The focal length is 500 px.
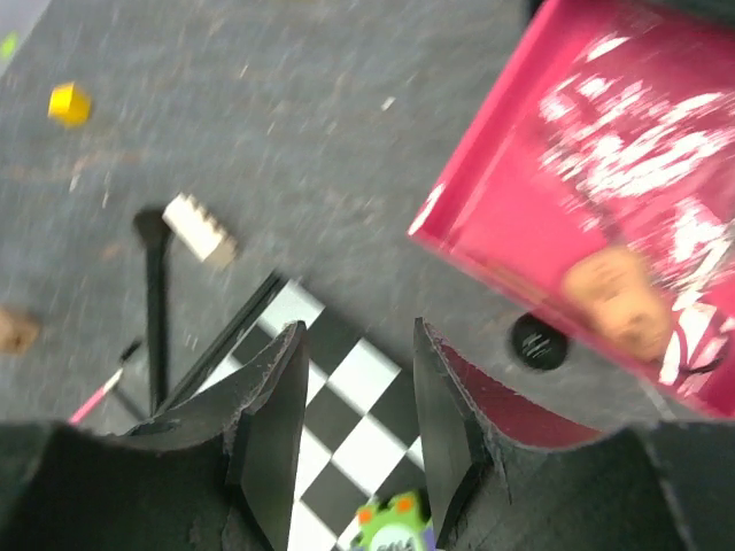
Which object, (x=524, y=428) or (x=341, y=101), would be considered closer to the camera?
(x=524, y=428)

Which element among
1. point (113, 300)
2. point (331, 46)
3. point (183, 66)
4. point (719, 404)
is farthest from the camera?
point (183, 66)

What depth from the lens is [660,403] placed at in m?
0.326

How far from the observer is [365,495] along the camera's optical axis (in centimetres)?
31.2

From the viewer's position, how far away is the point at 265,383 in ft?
0.313

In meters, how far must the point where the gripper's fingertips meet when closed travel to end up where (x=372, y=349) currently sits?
0.194

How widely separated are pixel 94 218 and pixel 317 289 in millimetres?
245

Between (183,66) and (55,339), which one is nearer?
(55,339)

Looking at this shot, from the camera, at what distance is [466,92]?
1.411 feet

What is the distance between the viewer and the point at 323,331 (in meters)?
0.353

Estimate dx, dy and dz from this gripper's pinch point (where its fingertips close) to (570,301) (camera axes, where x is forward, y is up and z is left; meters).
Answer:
(0.088, 0.005, -0.099)

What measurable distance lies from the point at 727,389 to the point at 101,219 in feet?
1.637

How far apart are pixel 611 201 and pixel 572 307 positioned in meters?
0.063

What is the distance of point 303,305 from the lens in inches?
14.24

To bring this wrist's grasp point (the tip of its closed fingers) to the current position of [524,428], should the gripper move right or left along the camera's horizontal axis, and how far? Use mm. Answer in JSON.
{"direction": "right", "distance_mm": 25}

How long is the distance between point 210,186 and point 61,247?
0.162 metres

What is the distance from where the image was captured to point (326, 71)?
1.541 ft

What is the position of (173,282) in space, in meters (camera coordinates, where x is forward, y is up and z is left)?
(0.435, -0.007, 0.170)

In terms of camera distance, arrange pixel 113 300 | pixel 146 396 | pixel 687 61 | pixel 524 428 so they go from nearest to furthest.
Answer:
pixel 524 428 → pixel 687 61 → pixel 146 396 → pixel 113 300

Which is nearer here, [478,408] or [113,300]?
[478,408]

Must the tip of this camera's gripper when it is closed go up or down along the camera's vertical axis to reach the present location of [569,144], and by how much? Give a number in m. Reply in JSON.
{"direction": "up", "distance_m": 0.087}

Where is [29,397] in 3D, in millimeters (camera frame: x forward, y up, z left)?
(432, -108, 298)

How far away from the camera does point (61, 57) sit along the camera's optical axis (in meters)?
0.560

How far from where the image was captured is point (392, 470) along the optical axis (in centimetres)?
31.4

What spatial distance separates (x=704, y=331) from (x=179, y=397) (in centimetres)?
33.0

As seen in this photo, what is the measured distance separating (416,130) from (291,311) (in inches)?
7.58

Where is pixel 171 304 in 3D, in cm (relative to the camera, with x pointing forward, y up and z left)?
(42.9, -2.5, 17.0)
